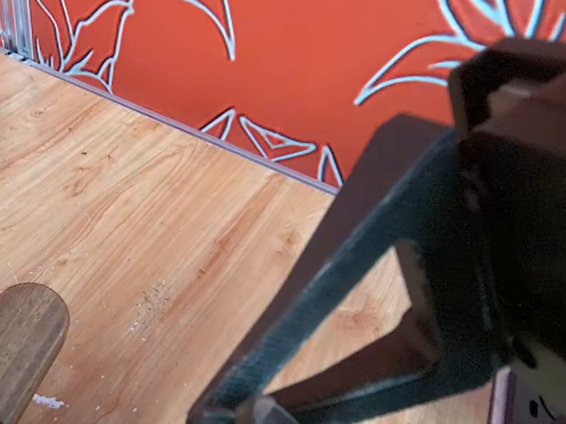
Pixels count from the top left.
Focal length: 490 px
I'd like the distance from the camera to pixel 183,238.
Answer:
0.511 m.
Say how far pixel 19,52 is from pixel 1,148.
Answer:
0.258 m.
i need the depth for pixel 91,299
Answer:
0.424 m.
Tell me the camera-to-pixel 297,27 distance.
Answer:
0.630 m.
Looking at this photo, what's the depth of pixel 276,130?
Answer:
0.680 m.
